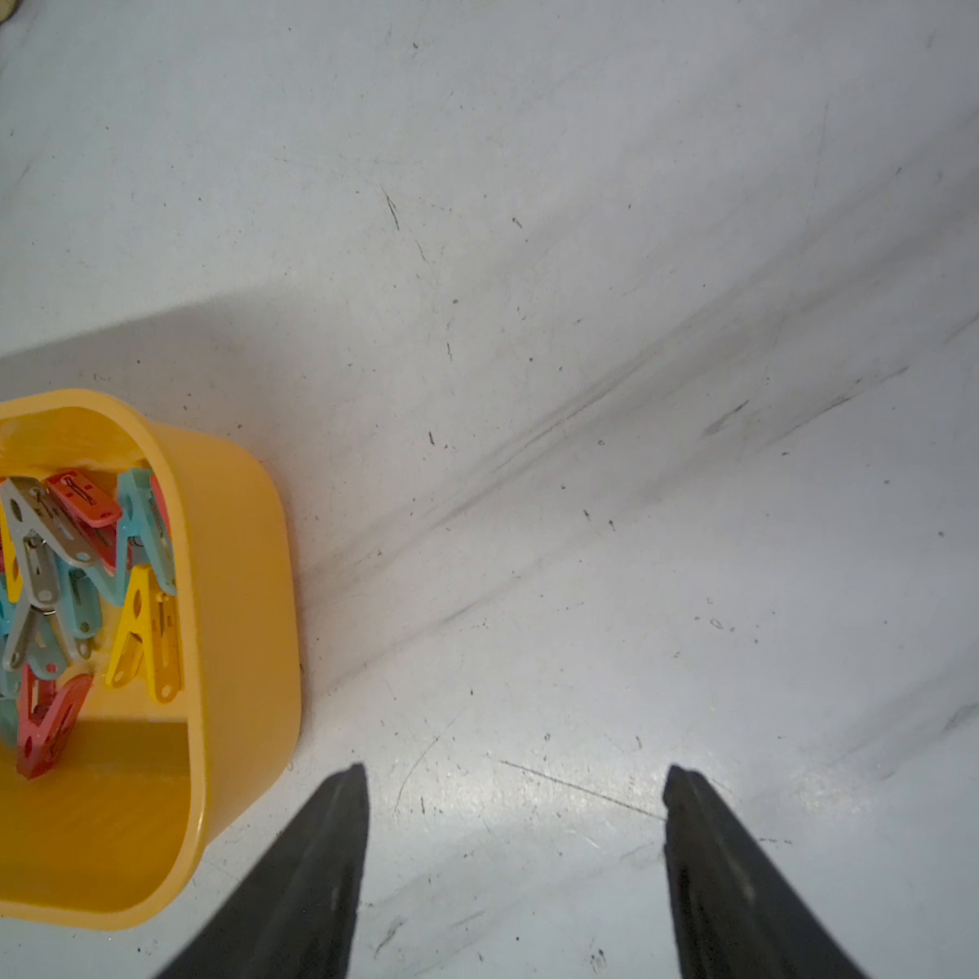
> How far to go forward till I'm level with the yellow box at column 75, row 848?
7.1 cm.
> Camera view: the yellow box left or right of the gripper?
Left.
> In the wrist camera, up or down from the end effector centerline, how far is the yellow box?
12.8 cm down.
